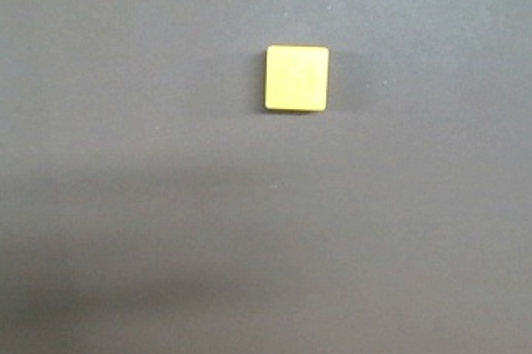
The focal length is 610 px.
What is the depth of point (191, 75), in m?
0.53
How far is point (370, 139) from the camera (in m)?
0.55
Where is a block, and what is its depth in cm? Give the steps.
Pixel: (297, 80)
Edges: (296, 46), (296, 113)
Span in the image = 113 − 46 = 67 px
Actual span ≈ 5.2 cm
Distance from the camera = focal length × actual span / span in the image = 610 × 5.2 / 67 = 47.3 cm
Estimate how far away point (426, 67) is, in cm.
52.9
